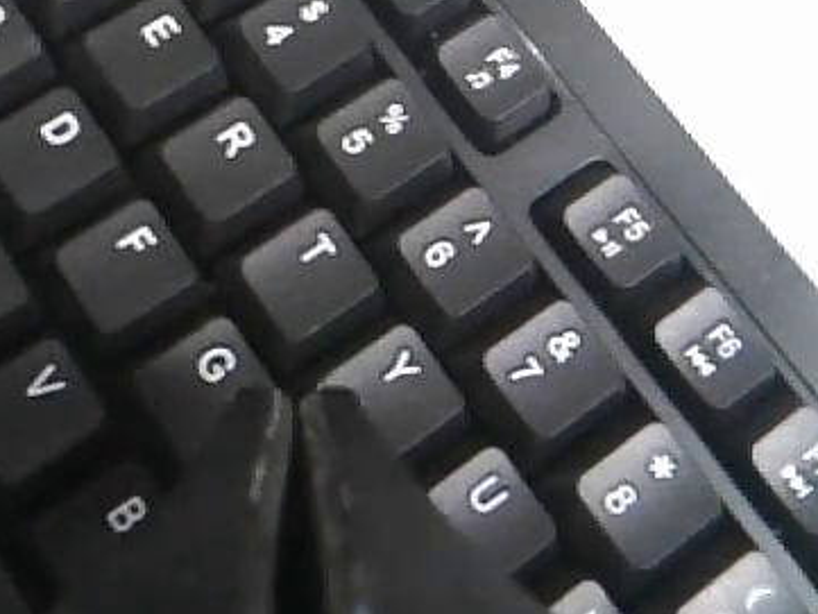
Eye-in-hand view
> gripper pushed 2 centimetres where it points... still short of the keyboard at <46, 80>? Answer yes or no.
Yes
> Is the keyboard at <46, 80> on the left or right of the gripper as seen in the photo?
Left
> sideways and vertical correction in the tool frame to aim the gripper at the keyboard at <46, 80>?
Left by 3.3 centimetres and up by 3.8 centimetres
